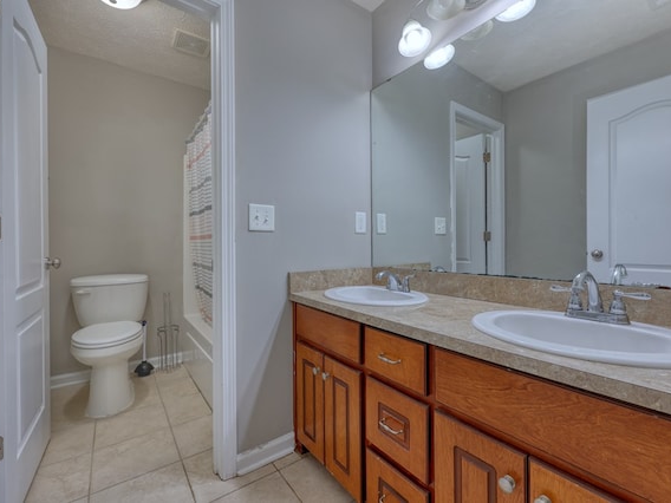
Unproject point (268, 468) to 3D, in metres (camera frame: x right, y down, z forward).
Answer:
(-0.29, 0.96, 1.44)

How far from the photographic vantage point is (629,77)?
97 centimetres

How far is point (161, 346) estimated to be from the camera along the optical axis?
8.61 feet

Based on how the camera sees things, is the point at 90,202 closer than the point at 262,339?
No

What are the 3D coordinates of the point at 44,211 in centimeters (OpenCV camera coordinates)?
(-139, -19, 159)

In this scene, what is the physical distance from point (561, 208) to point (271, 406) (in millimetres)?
1461

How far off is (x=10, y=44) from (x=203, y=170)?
1.02 metres

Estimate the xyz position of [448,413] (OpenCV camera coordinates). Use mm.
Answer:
(292, 418, 825)

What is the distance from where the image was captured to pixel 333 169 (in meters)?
1.67

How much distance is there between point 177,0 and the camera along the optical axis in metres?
1.29

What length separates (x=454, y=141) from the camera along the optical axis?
60.1 inches

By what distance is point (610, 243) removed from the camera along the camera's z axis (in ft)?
3.35

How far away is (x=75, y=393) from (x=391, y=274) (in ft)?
7.44

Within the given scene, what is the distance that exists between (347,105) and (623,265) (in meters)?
1.39

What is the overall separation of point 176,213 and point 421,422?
2.52 m

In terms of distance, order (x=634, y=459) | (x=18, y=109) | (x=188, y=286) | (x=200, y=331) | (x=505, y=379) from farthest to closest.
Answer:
(x=188, y=286), (x=200, y=331), (x=18, y=109), (x=505, y=379), (x=634, y=459)

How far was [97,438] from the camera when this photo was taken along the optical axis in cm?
168

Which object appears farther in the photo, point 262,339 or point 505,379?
point 262,339

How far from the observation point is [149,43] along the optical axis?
7.25 ft

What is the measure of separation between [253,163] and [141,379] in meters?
1.95

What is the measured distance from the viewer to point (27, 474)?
1.30 m

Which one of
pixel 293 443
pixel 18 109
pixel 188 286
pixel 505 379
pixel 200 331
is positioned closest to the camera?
pixel 505 379
